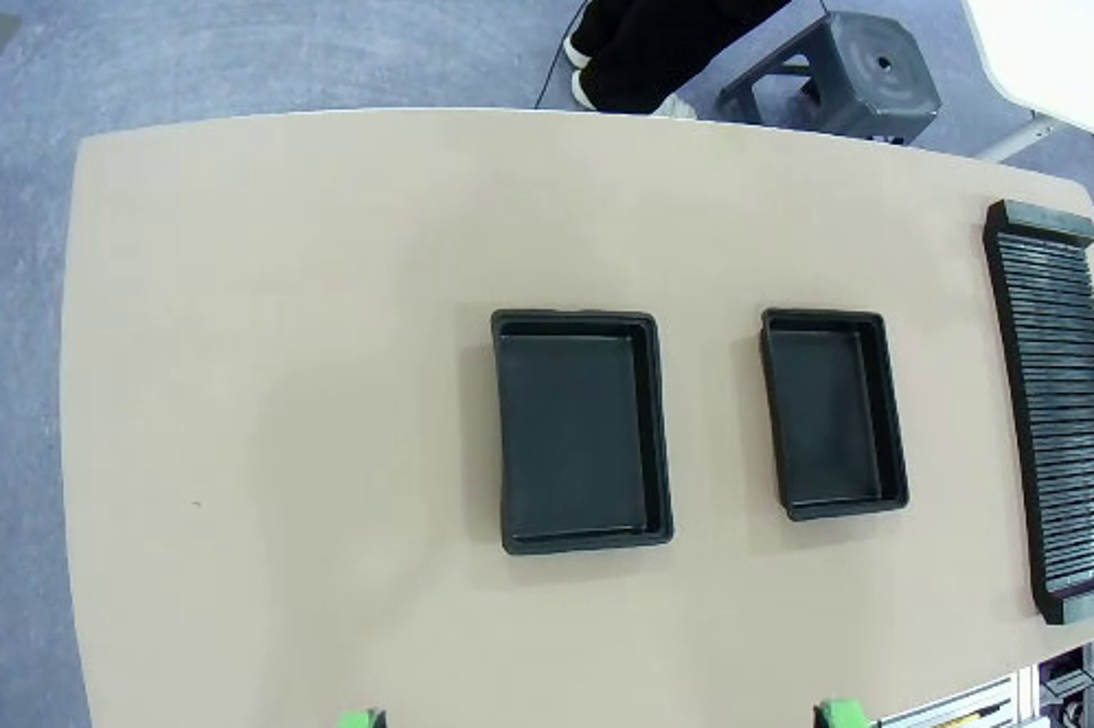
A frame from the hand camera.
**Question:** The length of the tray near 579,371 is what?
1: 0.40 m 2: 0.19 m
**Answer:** 2: 0.19 m

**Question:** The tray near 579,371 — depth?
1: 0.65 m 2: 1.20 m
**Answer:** 1: 0.65 m

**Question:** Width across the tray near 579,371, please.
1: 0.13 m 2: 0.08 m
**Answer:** 1: 0.13 m

